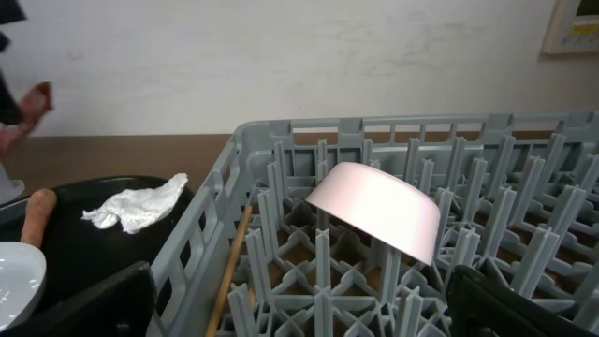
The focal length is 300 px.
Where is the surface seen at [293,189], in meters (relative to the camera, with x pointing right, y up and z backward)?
(-0.005, -0.030, -0.418)

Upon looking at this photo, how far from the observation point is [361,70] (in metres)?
0.56

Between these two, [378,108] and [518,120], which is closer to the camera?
[518,120]

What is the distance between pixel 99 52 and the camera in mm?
597

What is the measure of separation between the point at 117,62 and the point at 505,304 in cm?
71.3

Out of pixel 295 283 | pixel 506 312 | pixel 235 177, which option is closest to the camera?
pixel 506 312

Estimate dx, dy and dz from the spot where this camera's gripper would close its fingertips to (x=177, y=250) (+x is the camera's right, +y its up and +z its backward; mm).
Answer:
(-85, -25, -122)

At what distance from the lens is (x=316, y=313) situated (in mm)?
251

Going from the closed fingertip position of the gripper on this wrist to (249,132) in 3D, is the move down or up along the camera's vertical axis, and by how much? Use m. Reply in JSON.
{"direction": "up", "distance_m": 0.082}

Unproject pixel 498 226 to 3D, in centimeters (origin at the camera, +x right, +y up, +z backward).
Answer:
(19.2, -5.6, -28.7)

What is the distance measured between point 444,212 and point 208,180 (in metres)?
0.23

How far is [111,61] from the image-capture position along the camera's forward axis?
1.976ft

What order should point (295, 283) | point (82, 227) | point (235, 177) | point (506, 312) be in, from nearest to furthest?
point (506, 312)
point (295, 283)
point (235, 177)
point (82, 227)

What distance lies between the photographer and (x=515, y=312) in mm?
65

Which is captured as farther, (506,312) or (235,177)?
(235,177)

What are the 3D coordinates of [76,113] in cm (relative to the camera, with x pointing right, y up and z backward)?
(-48.9, 11.9, -66.7)

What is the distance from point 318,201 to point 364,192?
37 mm

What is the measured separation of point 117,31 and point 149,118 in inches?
6.88

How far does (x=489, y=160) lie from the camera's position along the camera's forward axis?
1.332 ft

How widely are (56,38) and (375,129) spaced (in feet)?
2.10

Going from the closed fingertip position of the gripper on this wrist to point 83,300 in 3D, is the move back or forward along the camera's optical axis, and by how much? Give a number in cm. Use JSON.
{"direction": "back", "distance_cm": 2.7}

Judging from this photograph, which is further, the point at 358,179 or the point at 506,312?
the point at 358,179

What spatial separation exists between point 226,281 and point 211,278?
0.073 feet

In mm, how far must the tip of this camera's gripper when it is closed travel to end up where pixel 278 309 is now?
185

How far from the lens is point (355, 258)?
0.31 meters

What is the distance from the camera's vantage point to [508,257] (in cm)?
30.3

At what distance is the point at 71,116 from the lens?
0.67 m
